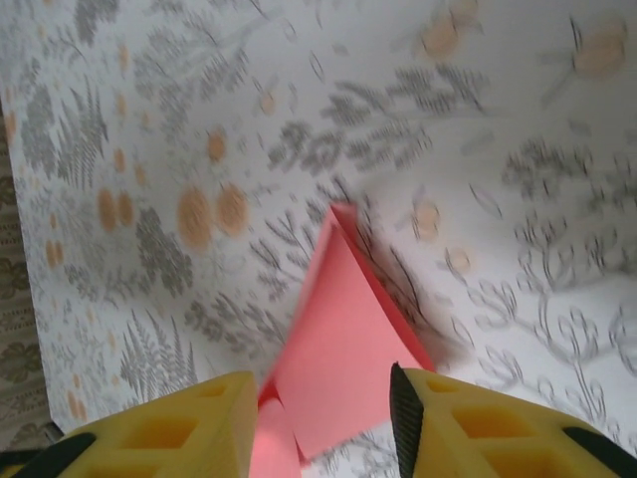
Q1. What's the depth of the paper @ column 338, row 339 in this frame?
A1. 0.169 m

Q2. Q: distance between the paper @ column 338, row 339 and the point at column 214, row 173?
A2. 0.123 m

Q3. What depth does the camera see the point at column 214, row 173 at?
A3. 0.228 m

Q4. Say which is more distant from the camera: the point at column 497, row 136 or the point at column 161, row 202.
A4. the point at column 161, row 202

Q5. Quick one: depth of the point at column 609, row 234?
A5. 0.106 m

